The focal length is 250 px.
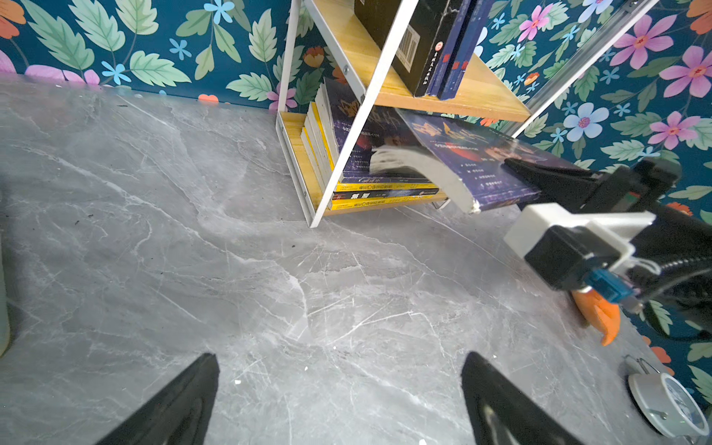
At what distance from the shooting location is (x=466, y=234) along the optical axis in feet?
1.63

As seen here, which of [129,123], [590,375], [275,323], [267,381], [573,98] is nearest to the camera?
[267,381]

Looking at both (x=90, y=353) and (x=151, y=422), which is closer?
(x=151, y=422)

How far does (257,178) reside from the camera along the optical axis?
38.4cm

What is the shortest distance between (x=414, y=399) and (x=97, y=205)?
0.43 meters

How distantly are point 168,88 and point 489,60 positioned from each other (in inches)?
26.48

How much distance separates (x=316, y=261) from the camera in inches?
13.61

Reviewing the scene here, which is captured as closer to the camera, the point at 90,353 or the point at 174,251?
the point at 90,353

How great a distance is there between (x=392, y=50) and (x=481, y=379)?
0.20 meters

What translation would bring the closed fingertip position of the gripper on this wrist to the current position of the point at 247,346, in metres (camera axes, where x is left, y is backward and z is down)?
(0.099, -0.172, 0.070)

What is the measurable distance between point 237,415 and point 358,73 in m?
0.32

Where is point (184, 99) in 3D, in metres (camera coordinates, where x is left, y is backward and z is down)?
(0.263, -0.417, -0.197)

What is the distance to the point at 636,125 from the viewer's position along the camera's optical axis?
0.58m

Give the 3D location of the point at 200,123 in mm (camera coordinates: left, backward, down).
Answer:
(226, -400, -154)

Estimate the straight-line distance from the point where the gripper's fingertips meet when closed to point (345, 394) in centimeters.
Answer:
22.2

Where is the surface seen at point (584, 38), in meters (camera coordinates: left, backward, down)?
(-0.595, -0.608, -0.427)

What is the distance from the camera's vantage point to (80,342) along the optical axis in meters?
0.22

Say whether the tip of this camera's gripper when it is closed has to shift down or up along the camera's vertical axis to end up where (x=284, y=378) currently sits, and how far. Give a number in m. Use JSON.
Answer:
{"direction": "down", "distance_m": 0.101}

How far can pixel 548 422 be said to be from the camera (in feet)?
0.20

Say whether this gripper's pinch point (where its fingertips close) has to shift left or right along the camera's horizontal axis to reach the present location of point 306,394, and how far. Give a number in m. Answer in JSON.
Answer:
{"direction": "left", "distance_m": 0.036}

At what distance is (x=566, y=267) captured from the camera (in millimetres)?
143

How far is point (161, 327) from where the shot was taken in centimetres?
24.8

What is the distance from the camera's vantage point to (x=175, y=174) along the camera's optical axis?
33.8 cm

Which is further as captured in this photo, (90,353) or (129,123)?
(129,123)

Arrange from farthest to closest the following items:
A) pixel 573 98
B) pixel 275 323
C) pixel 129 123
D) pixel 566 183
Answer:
pixel 573 98, pixel 129 123, pixel 275 323, pixel 566 183

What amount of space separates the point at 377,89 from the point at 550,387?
475 mm

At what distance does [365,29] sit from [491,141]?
0.607 feet
